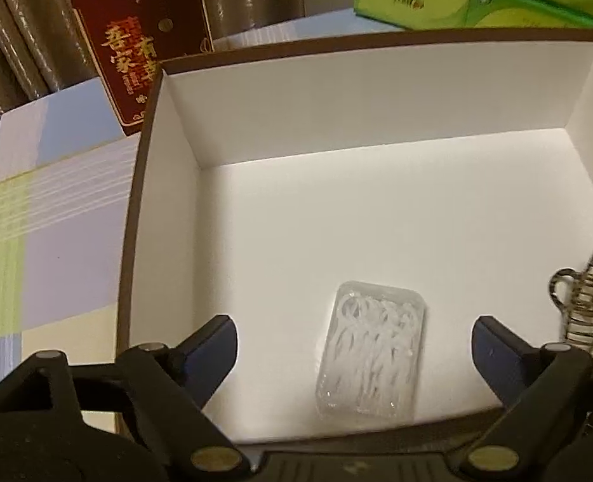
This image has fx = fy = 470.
Query: For pixel column 146, row 197 and pixel column 34, row 466, whose distance to the camera is larger? Answer in a sentence.
Result: Between pixel column 146, row 197 and pixel column 34, row 466, the greater distance from the camera belongs to pixel column 146, row 197.
Query: Quick one: pixel column 365, row 20 or pixel column 213, row 362, which is farther out from the camera? Answer in a sentence.
Result: Between pixel column 213, row 362 and pixel column 365, row 20, the more distant from the lens is pixel column 365, row 20.
Query: Can you tell how far pixel column 79, row 3 is from the camera? Answer in a sentence.
Result: The distance between the lens and pixel column 79, row 3 is 29.9 centimeters.
Query: What depth would a depth sensor at the camera report for pixel column 285, row 323? Answer in a sentence.
Result: The distance from the camera to pixel column 285, row 323 is 32.2 centimeters.
Query: distance camera pixel column 478, row 16
Answer in a sentence.
Result: Pixel column 478, row 16 is at a depth of 40.8 centimeters.
Query: Pixel column 285, row 323 from pixel column 478, row 16, distance? Answer in a sentence.
Result: The estimated distance from pixel column 478, row 16 to pixel column 285, row 323 is 34.6 centimeters.
Query: Judging from the image, how far is pixel column 34, row 466 from pixel column 365, row 20? Answer in a sentence.
Result: distance from pixel column 34, row 466 to pixel column 365, row 20 is roughly 53.0 centimeters
